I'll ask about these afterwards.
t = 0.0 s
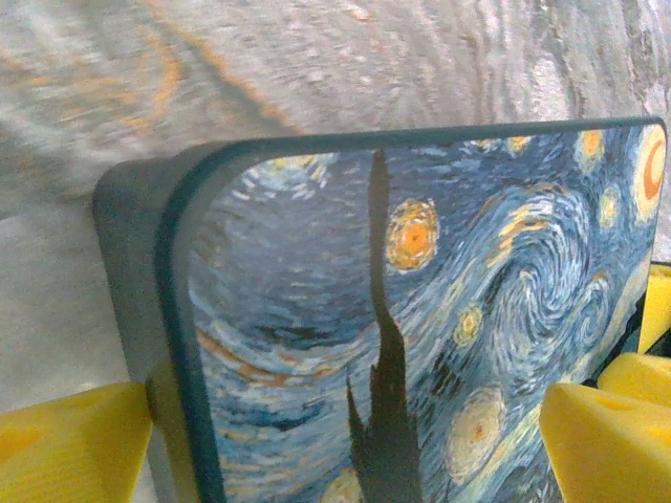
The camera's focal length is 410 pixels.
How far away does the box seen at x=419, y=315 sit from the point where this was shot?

about 7.7 cm

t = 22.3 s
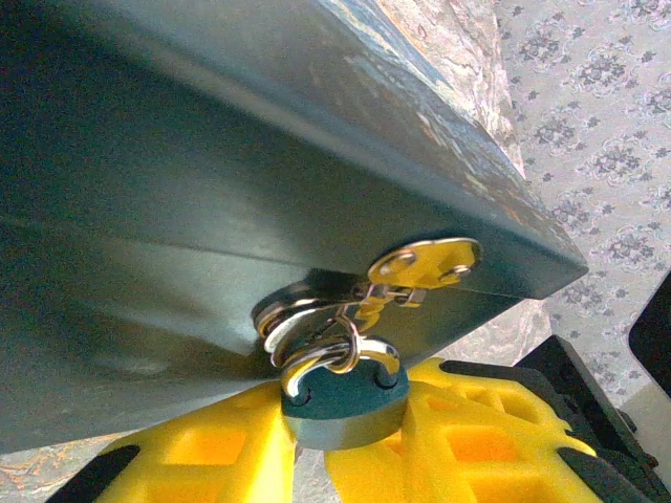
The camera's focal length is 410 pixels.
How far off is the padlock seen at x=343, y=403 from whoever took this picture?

about 7.7 cm

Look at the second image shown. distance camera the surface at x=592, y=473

about 5.6 cm

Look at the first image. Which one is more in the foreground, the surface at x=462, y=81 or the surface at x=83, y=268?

the surface at x=83, y=268

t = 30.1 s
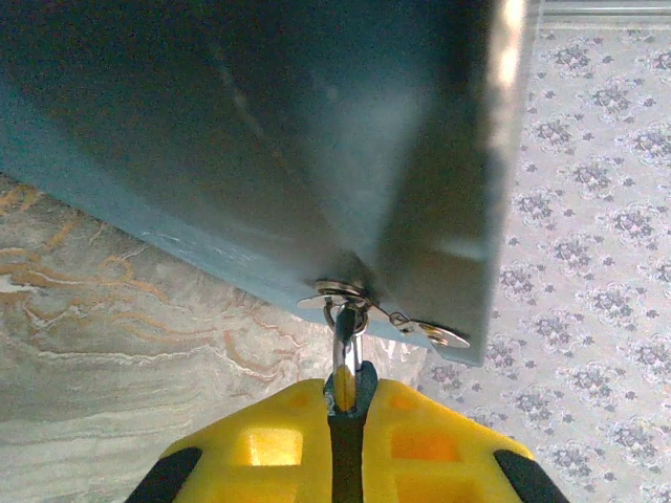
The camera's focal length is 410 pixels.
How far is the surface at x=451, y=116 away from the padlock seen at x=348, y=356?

about 5.7 cm

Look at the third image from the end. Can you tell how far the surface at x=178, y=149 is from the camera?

about 11.5 cm

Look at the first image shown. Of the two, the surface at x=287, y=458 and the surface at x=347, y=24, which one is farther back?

the surface at x=347, y=24

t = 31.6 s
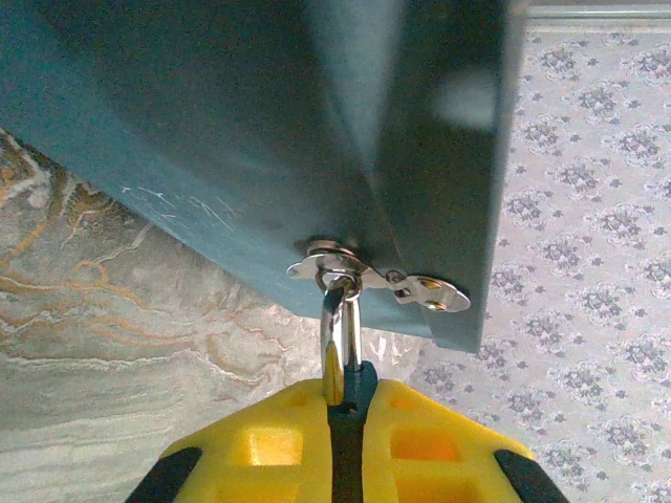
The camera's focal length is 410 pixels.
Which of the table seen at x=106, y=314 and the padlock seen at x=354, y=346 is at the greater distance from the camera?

the table

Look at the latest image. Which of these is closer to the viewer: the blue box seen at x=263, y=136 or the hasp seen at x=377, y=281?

the blue box

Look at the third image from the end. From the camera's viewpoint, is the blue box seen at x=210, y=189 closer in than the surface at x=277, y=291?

yep

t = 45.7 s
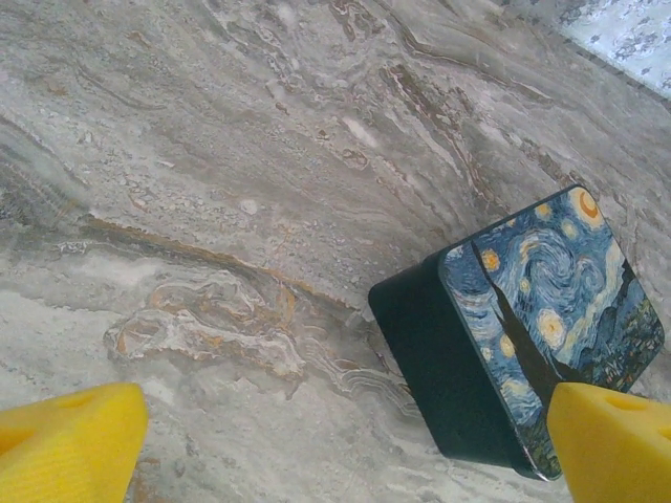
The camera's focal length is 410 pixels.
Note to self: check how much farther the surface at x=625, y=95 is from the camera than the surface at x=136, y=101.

about 32.6 cm

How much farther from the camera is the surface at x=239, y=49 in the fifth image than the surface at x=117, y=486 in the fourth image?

16.9 cm

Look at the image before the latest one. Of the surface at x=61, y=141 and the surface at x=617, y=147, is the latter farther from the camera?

yep

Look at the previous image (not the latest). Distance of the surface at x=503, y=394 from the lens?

about 61.6 cm

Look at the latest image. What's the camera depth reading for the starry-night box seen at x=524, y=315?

about 22.9 cm

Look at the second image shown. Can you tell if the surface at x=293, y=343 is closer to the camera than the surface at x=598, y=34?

yep

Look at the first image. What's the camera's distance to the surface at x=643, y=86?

about 32.1 cm

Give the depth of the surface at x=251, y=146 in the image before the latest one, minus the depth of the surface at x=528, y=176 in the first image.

-2.5 cm

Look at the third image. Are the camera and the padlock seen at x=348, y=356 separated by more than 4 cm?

yep

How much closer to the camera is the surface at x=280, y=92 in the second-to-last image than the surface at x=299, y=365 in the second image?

2.2 cm

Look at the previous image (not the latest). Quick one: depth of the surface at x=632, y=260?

about 57.0 cm

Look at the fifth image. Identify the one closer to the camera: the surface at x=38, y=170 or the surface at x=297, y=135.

the surface at x=38, y=170

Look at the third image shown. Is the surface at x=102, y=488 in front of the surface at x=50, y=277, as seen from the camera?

nope

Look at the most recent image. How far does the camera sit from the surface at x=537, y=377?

about 21.9 cm

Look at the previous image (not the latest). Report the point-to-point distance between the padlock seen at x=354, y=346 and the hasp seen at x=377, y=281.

about 1.9 cm

